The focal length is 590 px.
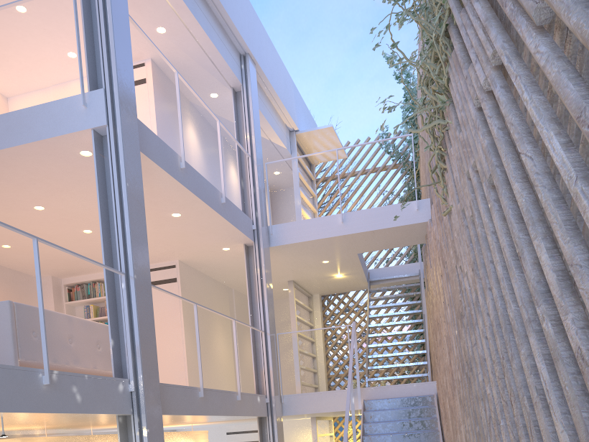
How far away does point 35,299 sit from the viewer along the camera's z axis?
5.17 m

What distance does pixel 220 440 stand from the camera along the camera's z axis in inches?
251

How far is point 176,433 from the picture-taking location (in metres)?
4.56

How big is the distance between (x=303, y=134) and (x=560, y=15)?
5.49m

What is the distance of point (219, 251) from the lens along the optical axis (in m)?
4.96

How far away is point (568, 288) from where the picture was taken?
0.87m

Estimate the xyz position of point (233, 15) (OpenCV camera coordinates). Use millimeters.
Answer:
(-415, -1314, 4953)

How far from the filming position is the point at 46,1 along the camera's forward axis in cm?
428

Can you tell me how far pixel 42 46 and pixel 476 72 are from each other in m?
3.70

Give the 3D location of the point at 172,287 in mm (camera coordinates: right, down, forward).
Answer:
(-996, 524, 5027)

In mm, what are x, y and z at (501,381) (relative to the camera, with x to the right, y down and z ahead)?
(498, 361, 1376)

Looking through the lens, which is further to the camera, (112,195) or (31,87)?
(31,87)

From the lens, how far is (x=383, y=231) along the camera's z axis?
4.76 metres

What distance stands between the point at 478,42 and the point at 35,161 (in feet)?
8.05

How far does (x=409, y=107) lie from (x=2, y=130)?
423 cm

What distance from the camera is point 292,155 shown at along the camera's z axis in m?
6.29

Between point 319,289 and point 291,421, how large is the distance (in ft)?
4.72

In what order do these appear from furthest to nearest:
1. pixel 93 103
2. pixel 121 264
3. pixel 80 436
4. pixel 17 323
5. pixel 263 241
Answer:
pixel 263 241 > pixel 80 436 > pixel 93 103 > pixel 121 264 > pixel 17 323

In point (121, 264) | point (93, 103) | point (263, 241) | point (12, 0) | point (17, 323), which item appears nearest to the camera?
point (17, 323)

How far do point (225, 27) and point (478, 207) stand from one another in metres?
3.53

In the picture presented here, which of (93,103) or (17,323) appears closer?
(17,323)

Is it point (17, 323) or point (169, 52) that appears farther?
point (169, 52)

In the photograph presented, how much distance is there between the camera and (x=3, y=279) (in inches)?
193
